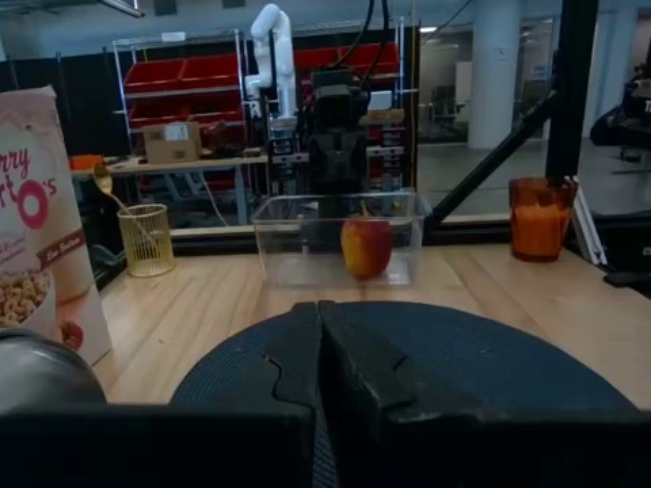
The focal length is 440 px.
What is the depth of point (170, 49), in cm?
456.0
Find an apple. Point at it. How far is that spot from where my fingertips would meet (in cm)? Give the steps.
Where the fingertips would meet: pixel (324, 324), depth ≈ 11.0 cm
Apple: pixel (366, 235), depth ≈ 59.1 cm
Forward = object depth - fingertip depth = 59.1 - 11.0 = 48.1 cm
Right of the fingertips ≈ 10.2 cm
Down from the fingertips ≈ -3.6 cm
Total distance = √(forward² + right² + down²) = √(48.1² + 10.2² + (-3.6)²) = 49.3 cm
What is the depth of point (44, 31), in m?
4.580
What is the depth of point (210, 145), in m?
3.190
